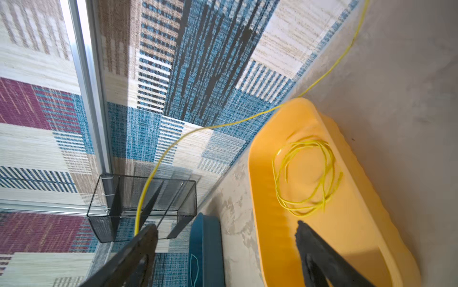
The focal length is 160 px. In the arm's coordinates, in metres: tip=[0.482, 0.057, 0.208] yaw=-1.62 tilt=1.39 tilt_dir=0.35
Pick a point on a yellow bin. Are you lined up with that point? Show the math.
Yellow bin: pixel (353, 224)
Spot straight below the gripper: (396, 249)
Error right in the picture ≈ -0.029 m
Error up in the picture ≈ 0.026 m
Picture right, in the arm's axes = (cos(yaw), sin(yaw)) = (cos(-1.62), sin(-1.62)) = (-0.049, -0.999)
Picture up, in the arm's axes = (-sin(yaw), cos(yaw)) = (0.999, -0.049)
Move = error right · picture right + error up · picture up = -0.029 · (-0.049, -0.999) + 0.026 · (0.999, -0.049) = (0.027, 0.028) m
New position = tip + move = (0.482, 0.057) + (0.027, 0.028) = (0.509, 0.085) m
Length of the move = √(0.027² + 0.028²) = 0.039 m
Lined up (within 0.02 m)? 0.039 ≥ 0.02, so no
